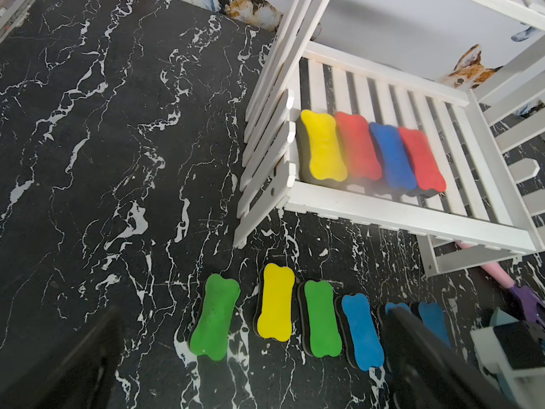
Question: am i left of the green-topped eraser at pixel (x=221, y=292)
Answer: no

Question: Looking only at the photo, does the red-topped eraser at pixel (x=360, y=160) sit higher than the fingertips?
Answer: Yes.

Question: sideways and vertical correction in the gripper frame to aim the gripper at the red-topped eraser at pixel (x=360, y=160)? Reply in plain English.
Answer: The alignment correction needed for the red-topped eraser at pixel (x=360, y=160) in the gripper's frame is 0.097 meters to the right and 0.022 meters down.

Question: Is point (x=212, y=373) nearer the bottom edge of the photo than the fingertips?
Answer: Yes.

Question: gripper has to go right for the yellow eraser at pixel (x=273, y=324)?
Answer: yes

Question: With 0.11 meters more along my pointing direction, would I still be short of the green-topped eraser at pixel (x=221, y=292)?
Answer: yes

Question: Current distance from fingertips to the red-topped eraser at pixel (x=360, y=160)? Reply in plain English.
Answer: Around 0.194 meters to the red-topped eraser at pixel (x=360, y=160).

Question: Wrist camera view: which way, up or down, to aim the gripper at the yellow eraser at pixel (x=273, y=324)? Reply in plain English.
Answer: Down, as the camera sees it.

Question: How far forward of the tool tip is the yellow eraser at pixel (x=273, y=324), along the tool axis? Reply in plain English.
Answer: About 0.131 meters, forward only.

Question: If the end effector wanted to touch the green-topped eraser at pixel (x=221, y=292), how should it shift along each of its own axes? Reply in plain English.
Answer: In the end effector's own frame, reaching the green-topped eraser at pixel (x=221, y=292) takes a move of 0.036 meters to the left, 0.157 meters down and 0.143 meters forward.

